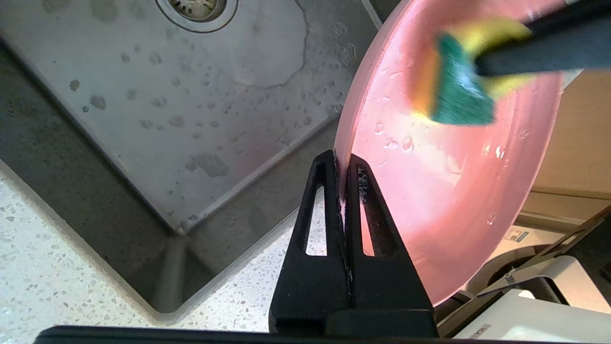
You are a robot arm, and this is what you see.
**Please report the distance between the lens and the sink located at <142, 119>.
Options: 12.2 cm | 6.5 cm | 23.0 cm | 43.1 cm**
43.1 cm

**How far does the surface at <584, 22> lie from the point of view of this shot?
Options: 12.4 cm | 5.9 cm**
12.4 cm

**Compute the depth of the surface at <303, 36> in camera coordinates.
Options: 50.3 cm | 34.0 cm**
50.3 cm

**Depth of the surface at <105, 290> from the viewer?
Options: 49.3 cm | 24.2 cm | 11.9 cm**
24.2 cm

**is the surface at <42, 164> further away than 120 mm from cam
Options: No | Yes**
Yes

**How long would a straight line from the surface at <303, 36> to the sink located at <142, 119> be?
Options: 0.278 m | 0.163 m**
0.278 m

